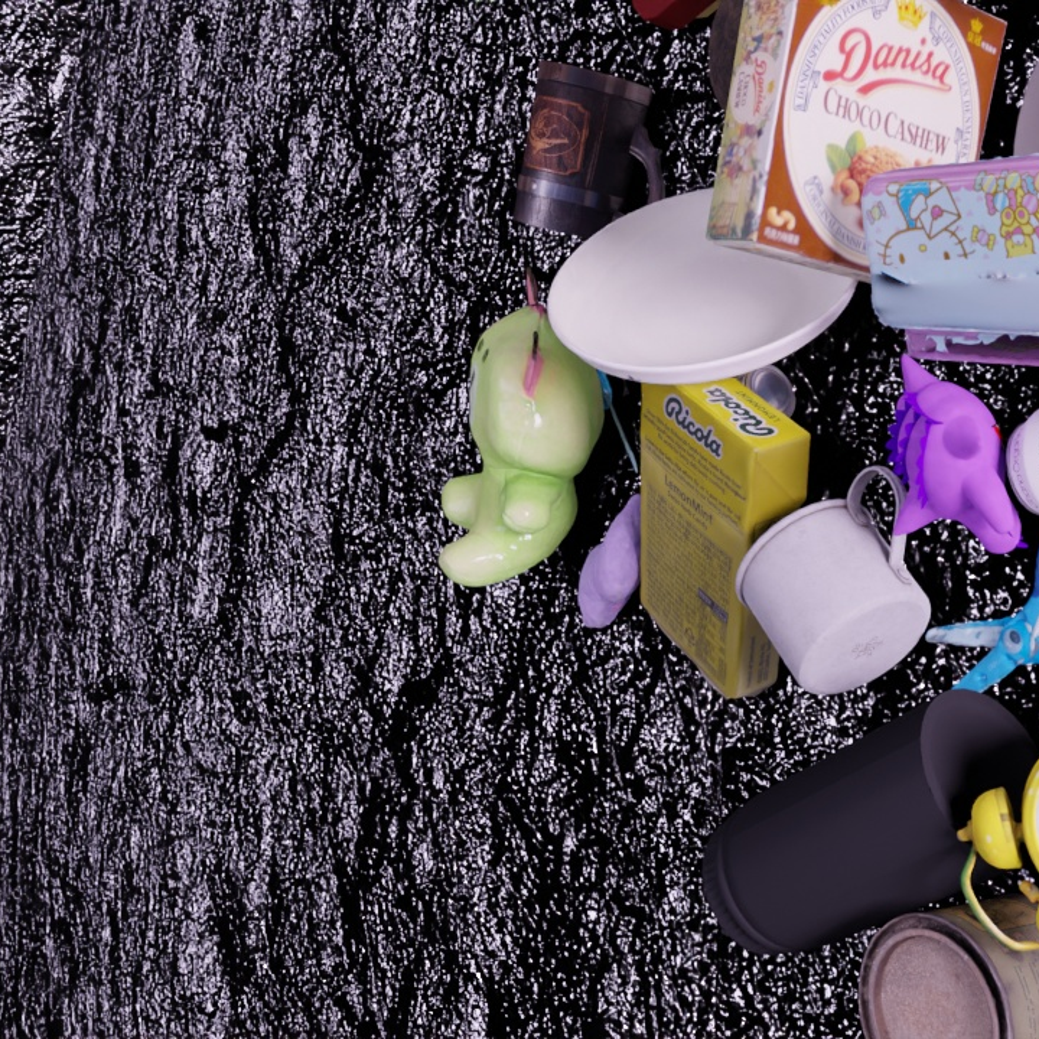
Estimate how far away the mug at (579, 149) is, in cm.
91.5
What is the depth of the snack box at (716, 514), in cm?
77.4
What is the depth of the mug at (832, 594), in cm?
69.2
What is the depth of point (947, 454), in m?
0.605
